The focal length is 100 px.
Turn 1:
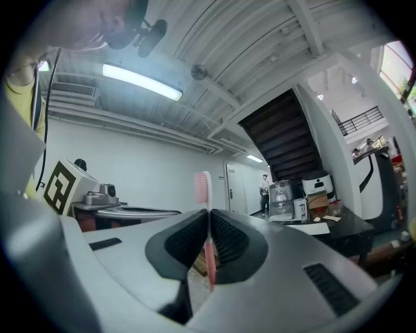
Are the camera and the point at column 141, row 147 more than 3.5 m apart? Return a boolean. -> False
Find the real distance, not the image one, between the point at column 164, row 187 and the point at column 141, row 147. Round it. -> 1.1 m
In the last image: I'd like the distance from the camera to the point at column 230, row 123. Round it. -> 2.0 m
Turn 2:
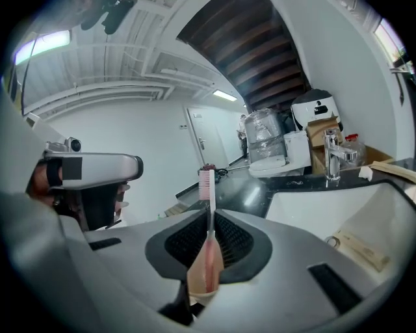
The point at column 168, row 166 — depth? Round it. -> 2.0 m
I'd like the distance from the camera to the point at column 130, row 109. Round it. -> 1.5 m
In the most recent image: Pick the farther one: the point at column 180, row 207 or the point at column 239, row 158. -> The point at column 239, row 158
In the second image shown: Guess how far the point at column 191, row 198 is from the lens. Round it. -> 2.0 m
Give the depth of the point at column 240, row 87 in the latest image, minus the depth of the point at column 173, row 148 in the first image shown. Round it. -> -0.9 m
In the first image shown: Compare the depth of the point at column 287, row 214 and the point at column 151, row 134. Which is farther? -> The point at column 151, row 134
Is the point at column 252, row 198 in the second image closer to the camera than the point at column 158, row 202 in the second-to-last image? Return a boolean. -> True
